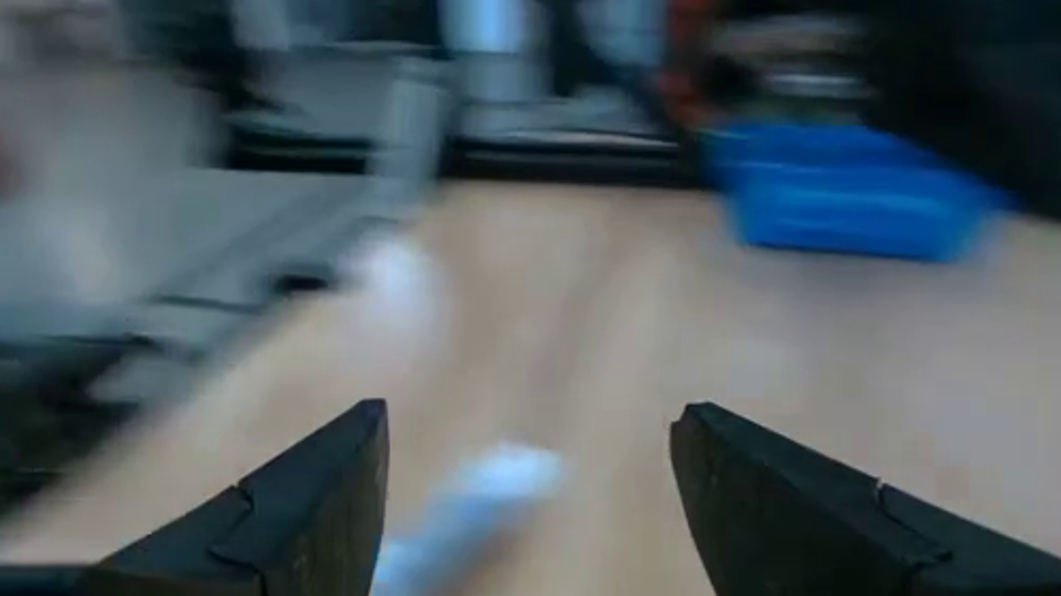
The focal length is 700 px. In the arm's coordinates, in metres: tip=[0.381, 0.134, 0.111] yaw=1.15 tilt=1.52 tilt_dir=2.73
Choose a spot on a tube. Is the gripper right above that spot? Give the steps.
Tube: at (463, 522)
Going straight down, the gripper lands: below the picture
Gap right in the picture: about -0.018 m
Gap up in the picture: about 0.093 m
Picture right, in the arm's axes = (cos(yaw), sin(yaw)) = (cos(1.15), sin(1.15)) = (0.408, 0.913)
Picture up, in the arm's axes = (-sin(yaw), cos(yaw)) = (-0.913, 0.408)
Move = gap right * picture right + gap up * picture up = -0.018 * (0.408, 0.913) + 0.093 * (-0.913, 0.408) = (-0.092, 0.022) m
New position = tip + move = (0.381, 0.134) + (-0.092, 0.022) = (0.289, 0.156) m
Length of the move = sqrt((-0.092)^2 + 0.022^2) = 0.095 m
Lined up (within 0.02 m)? 0.095 >= 0.02, so no
